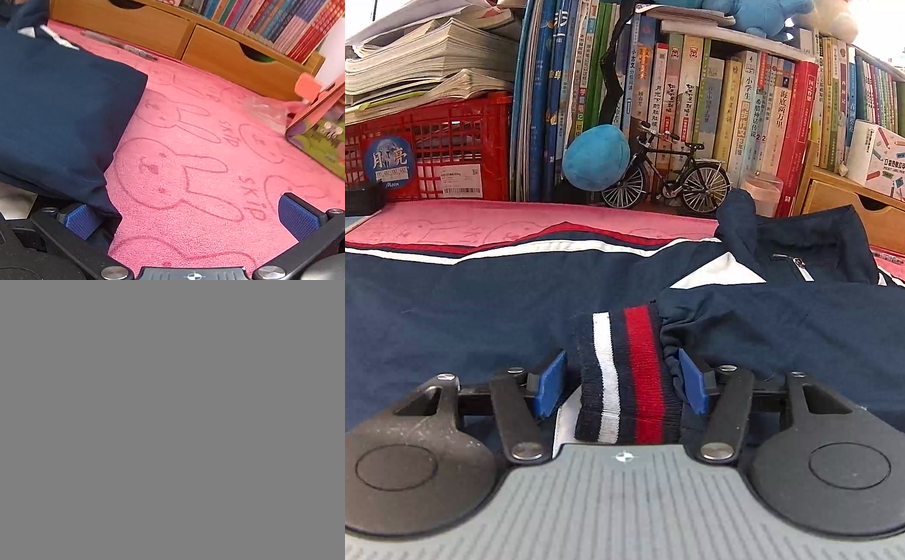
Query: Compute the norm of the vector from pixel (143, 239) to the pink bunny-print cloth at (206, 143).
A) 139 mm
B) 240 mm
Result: A) 139 mm
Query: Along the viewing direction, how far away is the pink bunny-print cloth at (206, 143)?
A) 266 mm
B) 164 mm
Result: A) 266 mm
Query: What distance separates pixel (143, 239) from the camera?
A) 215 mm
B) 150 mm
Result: B) 150 mm
